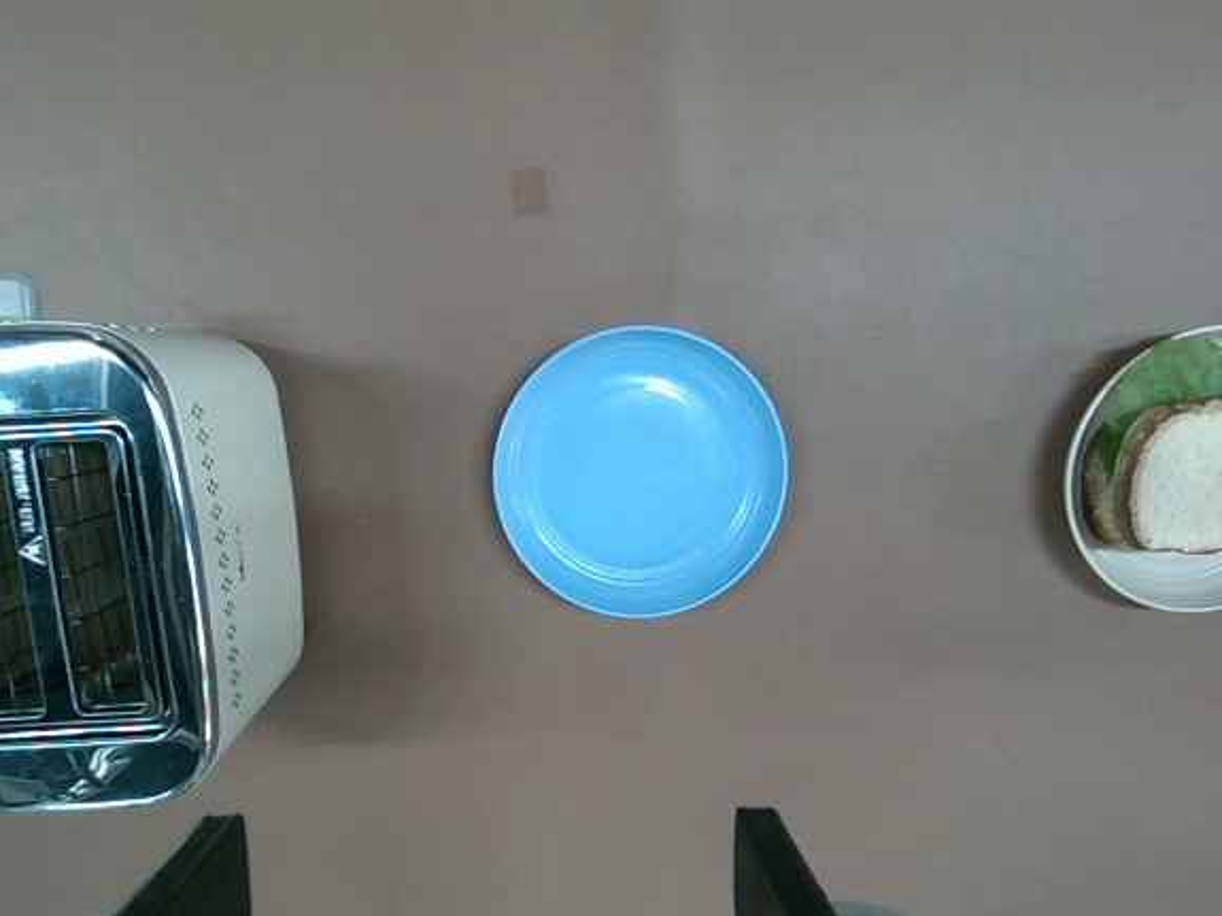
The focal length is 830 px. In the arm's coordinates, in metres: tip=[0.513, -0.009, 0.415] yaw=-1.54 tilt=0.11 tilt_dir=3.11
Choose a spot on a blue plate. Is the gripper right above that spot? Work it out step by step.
Blue plate: pixel (642, 447)
Where the gripper would land: (537, 490)
Error right in the image ~ 0.073 m
Error up in the image ~ 0.029 m
Image right, in the arm's axes = (cos(yaw), sin(yaw)) = (cos(-1.54), sin(-1.54)) = (0.031, -1.000)
Image up, in the arm's axes = (-sin(yaw), cos(yaw)) = (1.000, 0.031)
Move = error right * image right + error up * image up = 0.073 * (0.031, -1.000) + 0.029 * (1.000, 0.031) = (0.031, -0.072) m
Goal = tip + move = (0.513, -0.009) + (0.031, -0.072) = (0.544, -0.081) m
Distance to move = sqrt(0.031**2 + (-0.072)**2) = 0.078 m
Lined up (within 0.02 m)? 0.078 >= 0.02, so no
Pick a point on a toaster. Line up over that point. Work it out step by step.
Toaster: pixel (86, 511)
Where the gripper would land: (537, 490)
Error right in the image ~ -0.226 m
Error up in the image ~ 0.021 m (measured in the arm's xy plane; from this camera angle, the point appears below the landing spot)
Image right, in the arm's axes = (cos(yaw), sin(yaw)) = (cos(-1.54), sin(-1.54)) = (0.031, -1.000)
Image up, in the arm's axes = (-sin(yaw), cos(yaw)) = (1.000, 0.031)
Move = error right * image right + error up * image up = -0.226 * (0.031, -1.000) + 0.021 * (1.000, 0.031) = (0.014, 0.227) m
Goal = tip + move = (0.513, -0.009) + (0.014, 0.227) = (0.527, 0.218) m
Distance to move = sqrt(0.014**2 + 0.227**2) = 0.227 m
Lined up before moving (within 0.02 m)? 0.227 >= 0.02, so no
